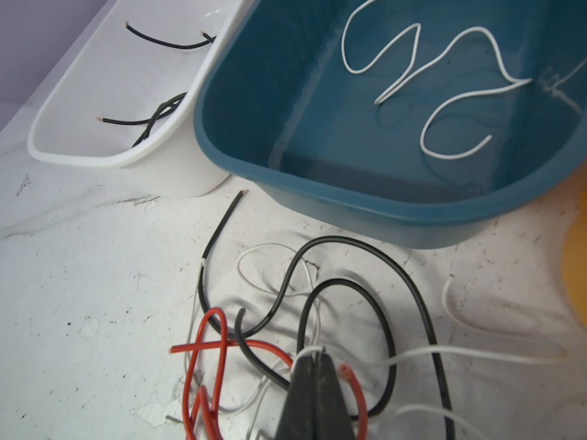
(1) A card covers exactly one half of the image, right or left. Which half must it be if the part of the white bin near (127, 73) is showing?
Solution: right
(2) Which way should the white bin near (127, 73) be pushed to move it toward the nearest side edge of the photo, right or left?
Solution: left
